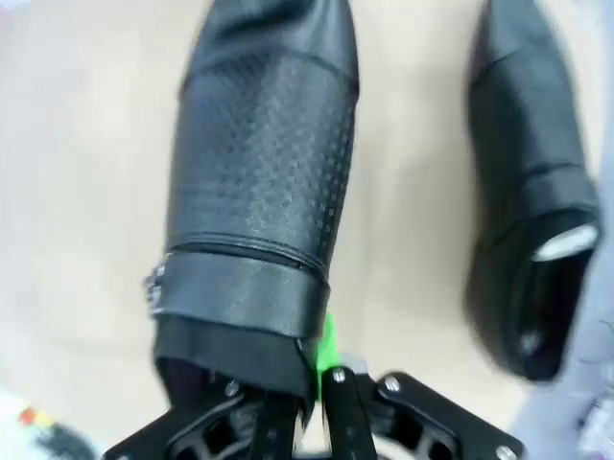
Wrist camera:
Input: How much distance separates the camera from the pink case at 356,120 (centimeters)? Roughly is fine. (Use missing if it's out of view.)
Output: missing
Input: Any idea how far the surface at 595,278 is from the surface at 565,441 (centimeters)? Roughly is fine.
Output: approx. 108 cm
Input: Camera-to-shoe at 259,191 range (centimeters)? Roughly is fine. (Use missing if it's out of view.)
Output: approx. 12 cm
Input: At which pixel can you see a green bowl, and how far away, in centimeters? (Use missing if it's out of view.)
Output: missing
